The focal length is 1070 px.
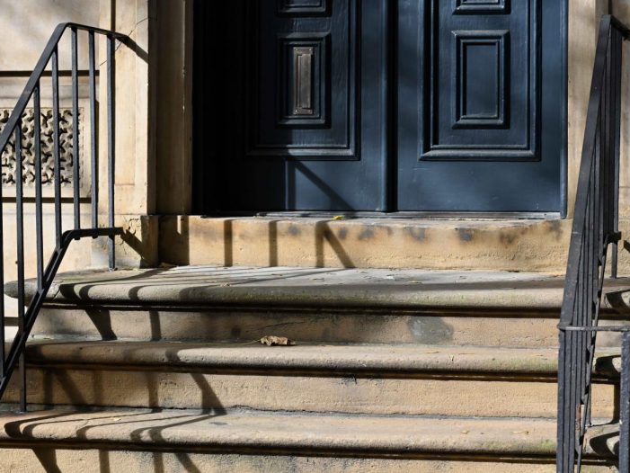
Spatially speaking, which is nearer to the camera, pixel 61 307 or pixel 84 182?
pixel 61 307

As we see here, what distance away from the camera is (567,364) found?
328 centimetres

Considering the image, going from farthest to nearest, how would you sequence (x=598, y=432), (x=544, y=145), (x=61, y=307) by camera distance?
(x=544, y=145)
(x=61, y=307)
(x=598, y=432)

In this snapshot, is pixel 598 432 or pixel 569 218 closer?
pixel 598 432

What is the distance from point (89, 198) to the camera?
5.38 m

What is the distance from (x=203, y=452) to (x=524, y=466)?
1.15 m

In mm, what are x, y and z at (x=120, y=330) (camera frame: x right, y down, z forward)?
(-807, 390, 4440)

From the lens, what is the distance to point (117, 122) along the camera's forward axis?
530 centimetres

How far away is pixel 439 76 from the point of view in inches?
215

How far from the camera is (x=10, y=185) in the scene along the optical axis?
5.44 metres

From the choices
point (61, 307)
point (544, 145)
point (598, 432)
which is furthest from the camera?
point (544, 145)

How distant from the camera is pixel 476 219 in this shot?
17.3 feet

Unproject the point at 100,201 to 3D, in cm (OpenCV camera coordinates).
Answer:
(-108, -17, 535)

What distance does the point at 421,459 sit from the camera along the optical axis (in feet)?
12.3

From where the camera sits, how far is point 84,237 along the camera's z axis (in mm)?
5320

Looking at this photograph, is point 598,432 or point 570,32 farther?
point 570,32

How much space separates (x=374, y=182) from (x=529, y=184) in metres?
0.79

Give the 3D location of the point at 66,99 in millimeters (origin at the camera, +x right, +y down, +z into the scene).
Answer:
(-1249, -690, 5379)

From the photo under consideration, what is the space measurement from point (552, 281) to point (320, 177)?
1.54 meters

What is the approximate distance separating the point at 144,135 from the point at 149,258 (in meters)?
0.60

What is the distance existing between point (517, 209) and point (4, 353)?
263cm

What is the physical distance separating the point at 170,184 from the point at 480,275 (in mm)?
1633

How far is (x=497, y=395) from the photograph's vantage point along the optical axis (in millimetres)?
3937
